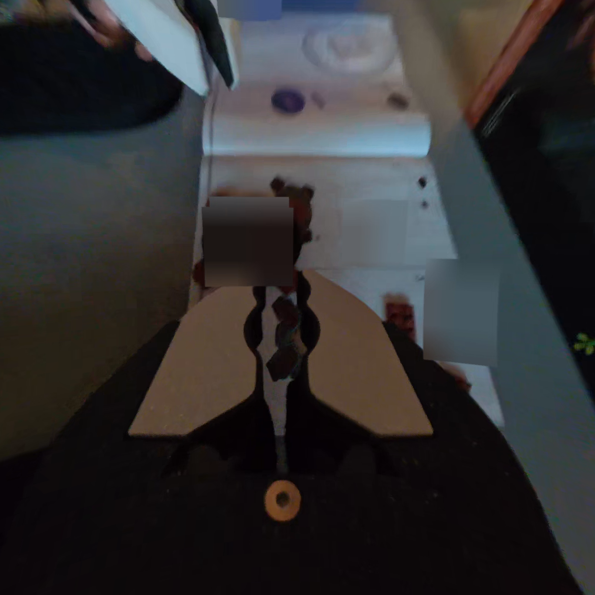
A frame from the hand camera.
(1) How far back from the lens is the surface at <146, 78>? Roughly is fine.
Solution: 23 cm.
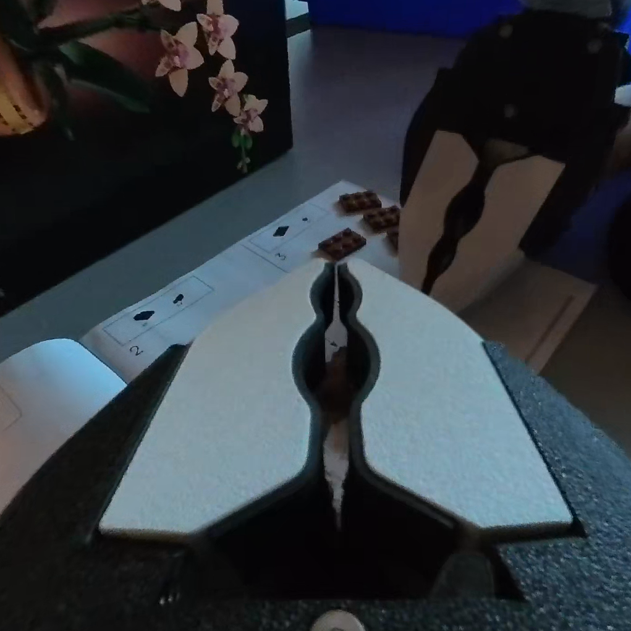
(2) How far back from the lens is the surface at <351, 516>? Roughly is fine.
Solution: 18 cm.
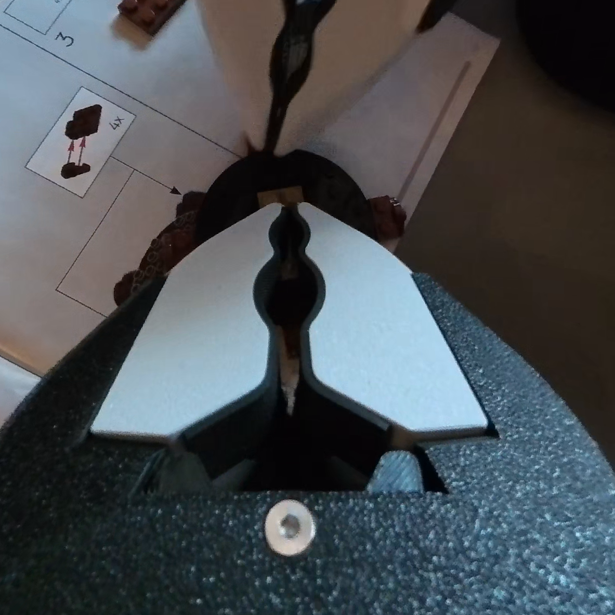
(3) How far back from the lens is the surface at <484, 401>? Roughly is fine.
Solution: 7 cm.
